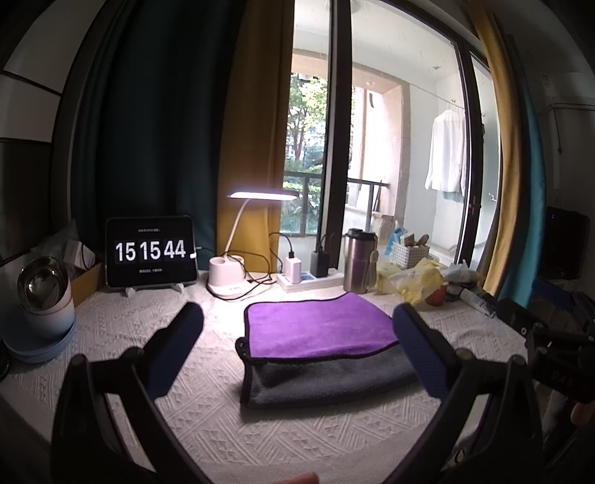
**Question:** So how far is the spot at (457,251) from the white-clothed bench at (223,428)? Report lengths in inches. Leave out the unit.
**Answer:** 52.1

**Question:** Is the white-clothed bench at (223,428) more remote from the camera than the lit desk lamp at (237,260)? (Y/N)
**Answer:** N.

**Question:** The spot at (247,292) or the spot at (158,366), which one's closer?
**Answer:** spot at (158,366)

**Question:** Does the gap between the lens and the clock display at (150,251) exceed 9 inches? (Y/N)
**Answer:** Y.

